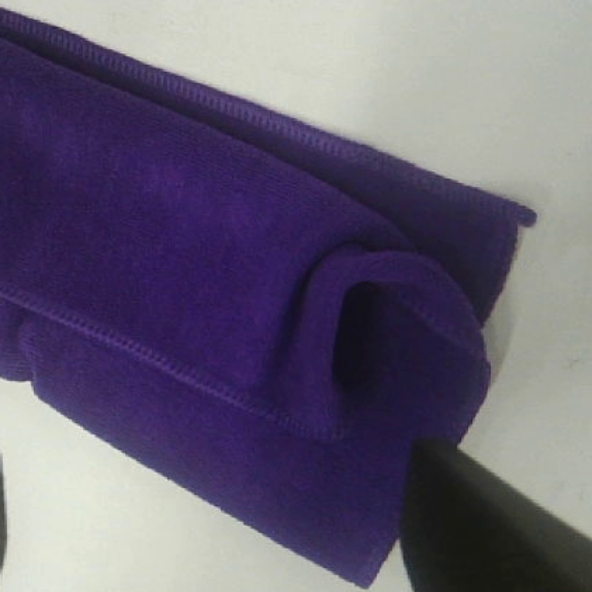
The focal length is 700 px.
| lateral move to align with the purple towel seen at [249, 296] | 2.0 cm to the right |
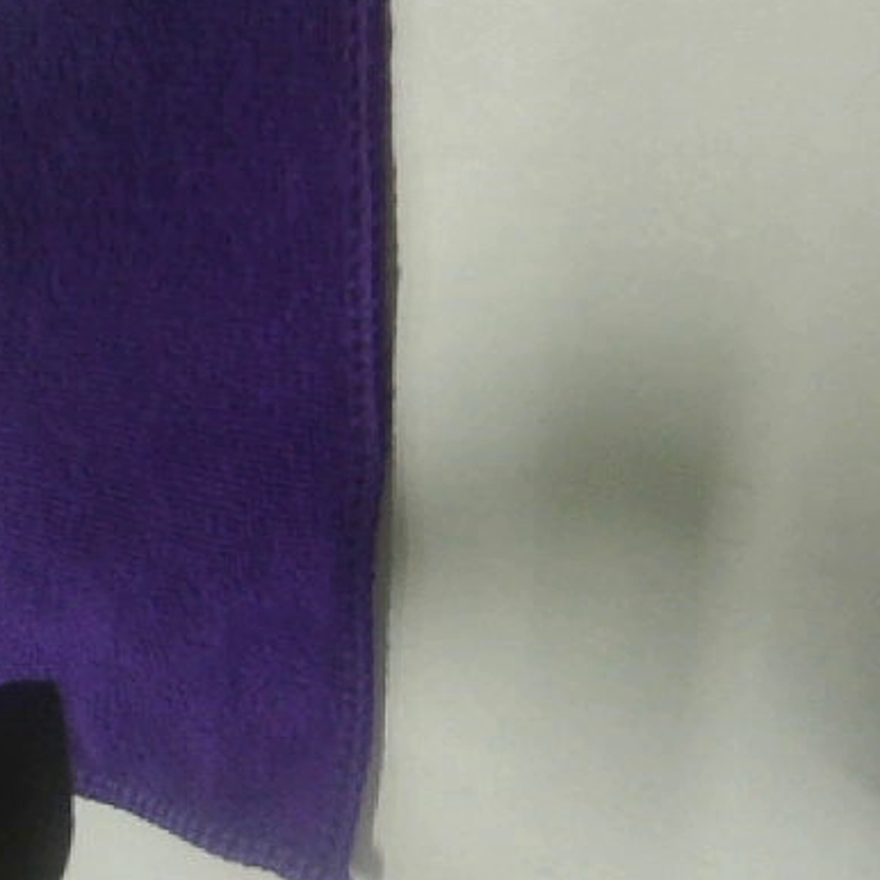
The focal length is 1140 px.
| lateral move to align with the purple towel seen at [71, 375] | 5.7 cm to the left |
